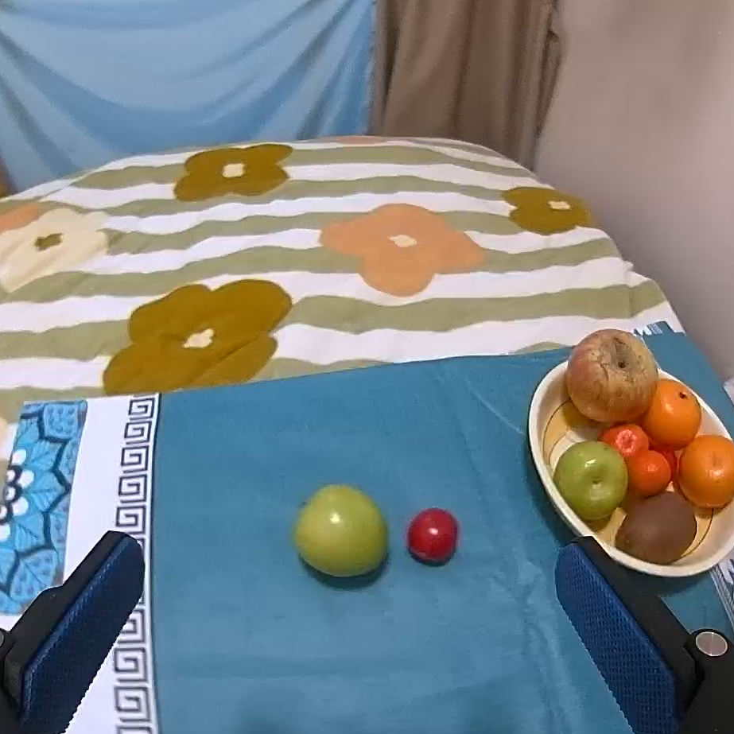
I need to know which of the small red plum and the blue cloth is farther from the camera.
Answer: the small red plum
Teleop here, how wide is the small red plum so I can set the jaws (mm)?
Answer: 31 mm
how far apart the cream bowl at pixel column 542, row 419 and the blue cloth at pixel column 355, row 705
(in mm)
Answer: 236 mm
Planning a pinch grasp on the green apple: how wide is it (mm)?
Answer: 53 mm
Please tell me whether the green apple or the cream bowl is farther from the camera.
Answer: the cream bowl
